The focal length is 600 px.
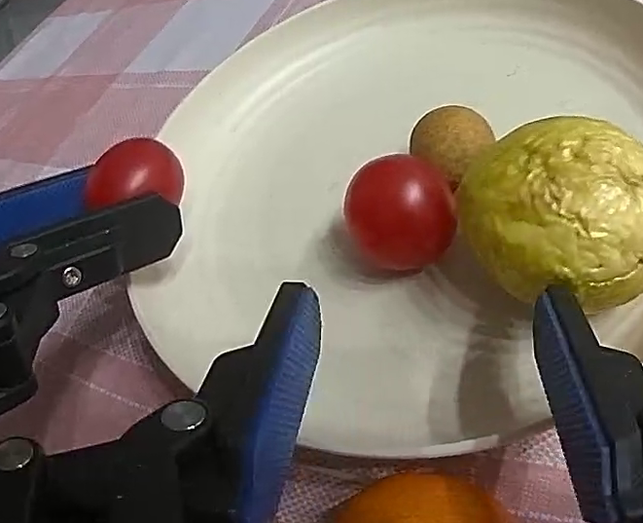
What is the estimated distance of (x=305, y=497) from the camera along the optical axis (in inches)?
5.72

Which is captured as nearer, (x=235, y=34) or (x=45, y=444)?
(x=45, y=444)

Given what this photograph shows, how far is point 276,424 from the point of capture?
92 millimetres

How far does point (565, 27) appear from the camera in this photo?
202mm

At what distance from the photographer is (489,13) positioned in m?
0.221

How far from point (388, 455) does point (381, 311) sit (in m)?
0.053

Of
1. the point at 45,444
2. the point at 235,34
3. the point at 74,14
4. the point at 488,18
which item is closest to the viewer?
the point at 45,444

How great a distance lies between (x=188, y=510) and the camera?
73mm

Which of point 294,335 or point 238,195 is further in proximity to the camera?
point 238,195

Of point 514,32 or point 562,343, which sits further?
point 514,32

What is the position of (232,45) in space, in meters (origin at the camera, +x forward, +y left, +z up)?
(0.293, 0.049, 0.110)

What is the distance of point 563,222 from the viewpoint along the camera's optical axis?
0.114 meters

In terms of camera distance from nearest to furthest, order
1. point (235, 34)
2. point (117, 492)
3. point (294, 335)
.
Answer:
point (117, 492) → point (294, 335) → point (235, 34)

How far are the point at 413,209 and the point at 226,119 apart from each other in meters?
0.106

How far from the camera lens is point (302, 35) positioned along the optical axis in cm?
23.9

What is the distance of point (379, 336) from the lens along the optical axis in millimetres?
161

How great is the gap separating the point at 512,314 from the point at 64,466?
0.381 feet

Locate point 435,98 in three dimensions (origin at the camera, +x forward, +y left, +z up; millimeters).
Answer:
(209, -41, 59)

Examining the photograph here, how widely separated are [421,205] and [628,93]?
0.094 meters

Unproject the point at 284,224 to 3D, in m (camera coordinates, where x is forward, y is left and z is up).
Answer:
(0.195, 0.012, 0.012)

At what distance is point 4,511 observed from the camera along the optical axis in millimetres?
67

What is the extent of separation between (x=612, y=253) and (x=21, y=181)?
0.279 metres

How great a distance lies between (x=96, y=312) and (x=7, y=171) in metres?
0.141
